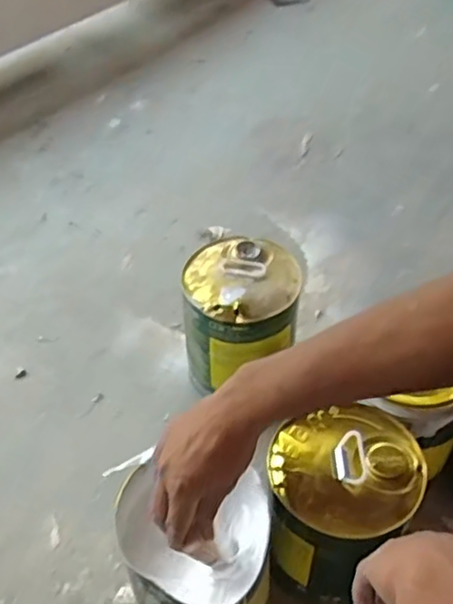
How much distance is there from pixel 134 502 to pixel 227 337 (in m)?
0.268

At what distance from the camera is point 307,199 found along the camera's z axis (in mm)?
1371

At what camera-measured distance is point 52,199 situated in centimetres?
131.7

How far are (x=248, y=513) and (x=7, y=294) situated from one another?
672 mm

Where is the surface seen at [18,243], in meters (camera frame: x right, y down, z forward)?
(-0.395, -0.111, 1.237)

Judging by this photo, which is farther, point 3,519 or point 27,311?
point 27,311

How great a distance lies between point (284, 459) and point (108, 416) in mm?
380

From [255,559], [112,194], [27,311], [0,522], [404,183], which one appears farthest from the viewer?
[404,183]

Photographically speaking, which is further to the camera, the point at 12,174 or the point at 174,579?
the point at 12,174

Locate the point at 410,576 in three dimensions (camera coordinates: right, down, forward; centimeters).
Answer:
(10.3, 15.3, 35.1)

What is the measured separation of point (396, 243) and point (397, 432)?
0.650 metres

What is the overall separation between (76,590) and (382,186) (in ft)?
3.407

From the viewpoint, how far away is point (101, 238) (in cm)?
123.1

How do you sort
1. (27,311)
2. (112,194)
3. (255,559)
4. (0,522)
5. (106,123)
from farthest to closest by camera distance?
(106,123)
(112,194)
(27,311)
(0,522)
(255,559)

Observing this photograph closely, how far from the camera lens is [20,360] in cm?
104.7

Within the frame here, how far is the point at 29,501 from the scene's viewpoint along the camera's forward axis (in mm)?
880

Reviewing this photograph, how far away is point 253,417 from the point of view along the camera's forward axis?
541mm

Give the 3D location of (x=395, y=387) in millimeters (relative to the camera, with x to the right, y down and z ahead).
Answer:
(133, 68, 502)

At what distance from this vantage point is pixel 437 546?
0.361m

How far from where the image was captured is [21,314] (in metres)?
1.128

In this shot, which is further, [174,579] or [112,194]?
[112,194]

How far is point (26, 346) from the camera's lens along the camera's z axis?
3.511ft

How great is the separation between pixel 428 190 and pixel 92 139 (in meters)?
0.808
